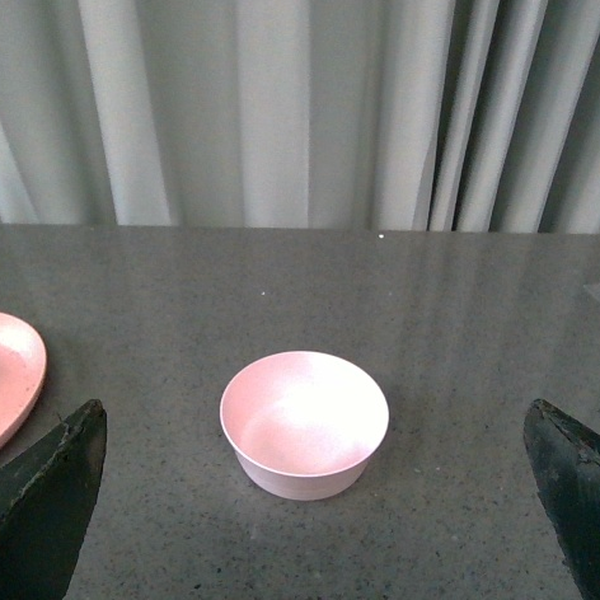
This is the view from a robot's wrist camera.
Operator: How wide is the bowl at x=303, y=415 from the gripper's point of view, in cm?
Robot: 12.3 cm
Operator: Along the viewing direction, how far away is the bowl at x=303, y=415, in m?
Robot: 0.424 m
